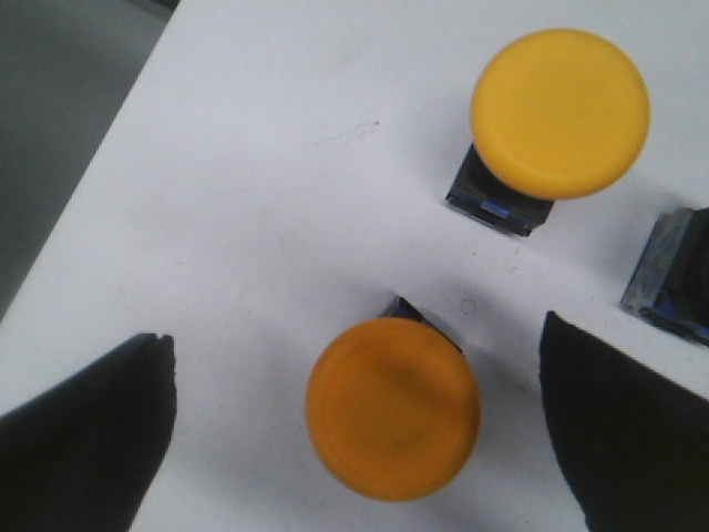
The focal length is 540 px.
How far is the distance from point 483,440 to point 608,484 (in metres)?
0.107

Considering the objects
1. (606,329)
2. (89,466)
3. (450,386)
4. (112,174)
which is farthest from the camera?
(112,174)

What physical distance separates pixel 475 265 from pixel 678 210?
0.065 m

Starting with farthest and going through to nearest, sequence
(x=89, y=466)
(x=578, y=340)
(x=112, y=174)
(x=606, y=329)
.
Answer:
(x=112, y=174)
(x=606, y=329)
(x=578, y=340)
(x=89, y=466)

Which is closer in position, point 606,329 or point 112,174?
point 606,329

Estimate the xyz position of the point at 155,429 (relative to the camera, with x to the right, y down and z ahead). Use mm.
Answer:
(-34, 32, 93)

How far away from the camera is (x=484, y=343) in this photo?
0.188 metres

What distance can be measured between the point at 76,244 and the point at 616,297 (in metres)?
0.194

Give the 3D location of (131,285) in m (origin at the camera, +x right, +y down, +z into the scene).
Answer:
(-0.082, 0.016, 0.201)

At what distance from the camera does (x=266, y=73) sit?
204 millimetres

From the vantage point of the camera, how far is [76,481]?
0.070 metres

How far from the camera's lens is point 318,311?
193 mm

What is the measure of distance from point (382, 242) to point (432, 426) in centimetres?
8.7

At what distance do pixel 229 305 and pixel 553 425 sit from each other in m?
0.127

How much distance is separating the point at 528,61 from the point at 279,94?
0.106m

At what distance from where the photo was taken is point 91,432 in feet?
0.242

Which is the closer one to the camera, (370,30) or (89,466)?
(89,466)

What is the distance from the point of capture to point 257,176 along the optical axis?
7.89 inches

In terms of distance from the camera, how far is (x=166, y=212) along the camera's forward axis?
20.2 cm

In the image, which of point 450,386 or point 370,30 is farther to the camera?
point 370,30

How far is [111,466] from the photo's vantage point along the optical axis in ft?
0.258

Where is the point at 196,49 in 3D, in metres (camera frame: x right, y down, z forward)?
(-0.060, -0.073, 0.208)

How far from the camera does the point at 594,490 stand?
0.086 m
